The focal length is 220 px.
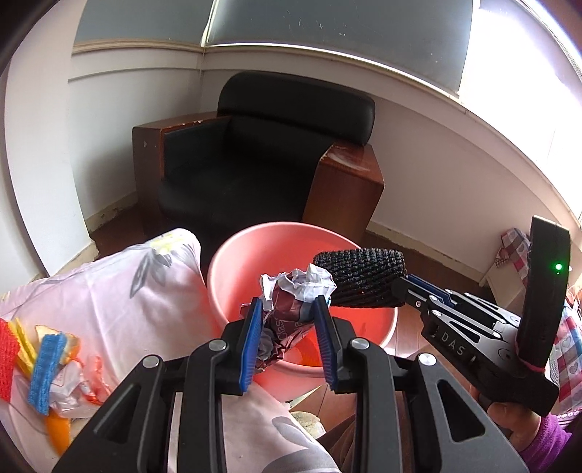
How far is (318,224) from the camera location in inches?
24.36

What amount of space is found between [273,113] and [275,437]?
3.743 feet

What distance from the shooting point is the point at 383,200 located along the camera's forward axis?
1.248 metres

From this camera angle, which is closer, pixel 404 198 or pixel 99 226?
pixel 99 226

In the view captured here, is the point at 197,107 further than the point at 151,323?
Yes

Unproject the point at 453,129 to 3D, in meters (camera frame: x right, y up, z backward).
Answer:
(0.868, 0.620, -0.822)

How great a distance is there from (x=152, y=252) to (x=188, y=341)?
5.11 inches

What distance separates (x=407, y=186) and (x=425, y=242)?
16.56 inches

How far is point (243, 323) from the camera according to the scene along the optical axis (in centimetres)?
9.7

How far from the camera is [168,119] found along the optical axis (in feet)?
2.437

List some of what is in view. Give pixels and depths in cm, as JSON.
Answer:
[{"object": "crumpled wrapper", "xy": [291, 302], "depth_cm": 12.0}, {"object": "pink bucket", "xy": [233, 262], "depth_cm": 28.3}, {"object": "pale floral cloth", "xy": [138, 298], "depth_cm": 21.3}, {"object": "black armchair", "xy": [262, 164], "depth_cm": 96.9}]

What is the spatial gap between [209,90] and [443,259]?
1.981 metres

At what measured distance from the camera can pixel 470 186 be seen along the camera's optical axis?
38.20 inches

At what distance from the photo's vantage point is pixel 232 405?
154 millimetres

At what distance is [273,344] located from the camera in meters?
0.120

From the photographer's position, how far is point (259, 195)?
0.732 metres

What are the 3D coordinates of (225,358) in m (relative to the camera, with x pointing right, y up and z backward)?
(-0.024, -0.042, -0.074)

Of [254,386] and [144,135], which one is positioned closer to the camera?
[254,386]
